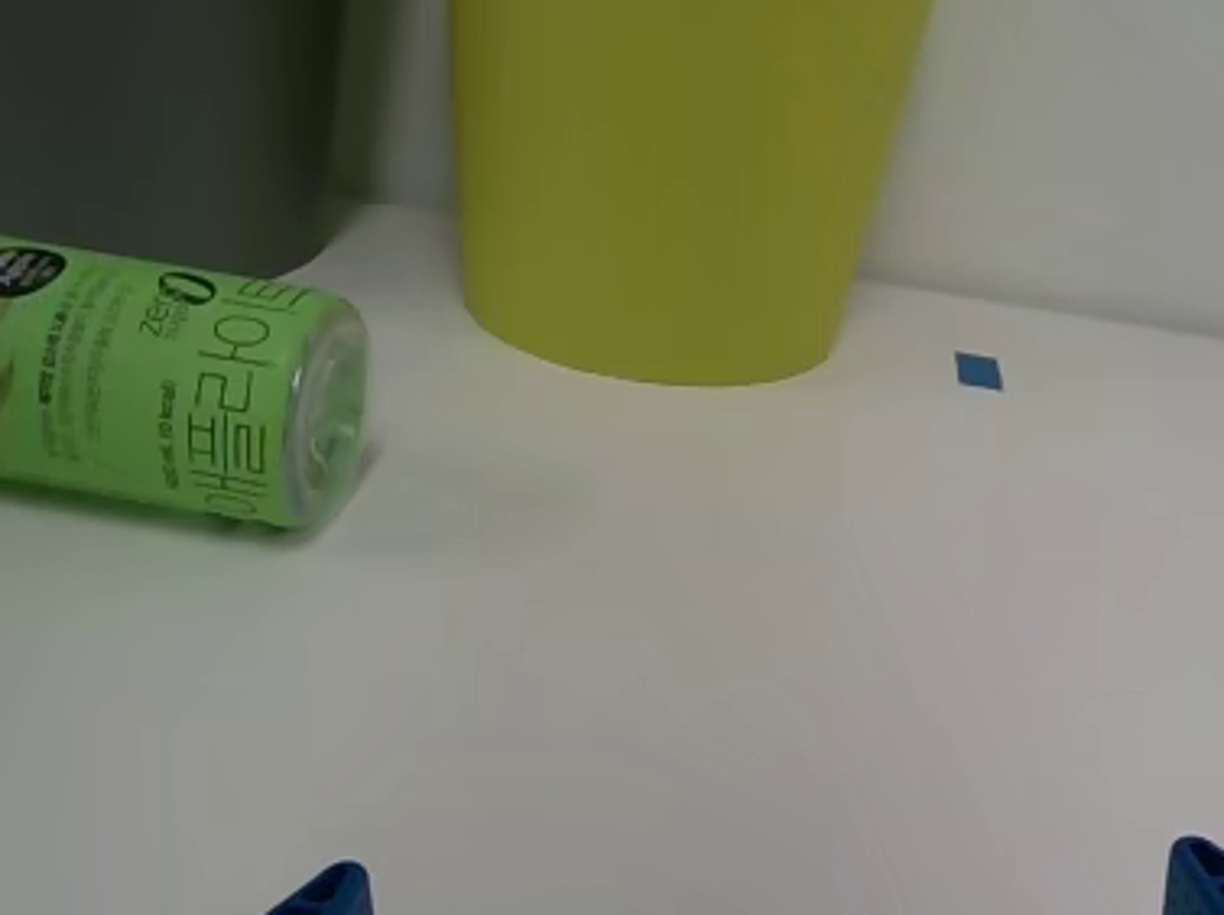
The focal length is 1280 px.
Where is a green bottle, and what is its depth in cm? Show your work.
Location: (92, 374)
Endpoints: (154, 503), (192, 269)
Span in pixels = √((192 − 154)² + (503 − 269)²) = 237 px
Real span ≈ 6.1 cm
Distance = focal length × real span / span in pixels = 1280 × 6.1 / 237 = 32.9 cm
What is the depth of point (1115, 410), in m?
0.528
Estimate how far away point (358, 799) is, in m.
0.261
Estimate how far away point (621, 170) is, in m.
0.434
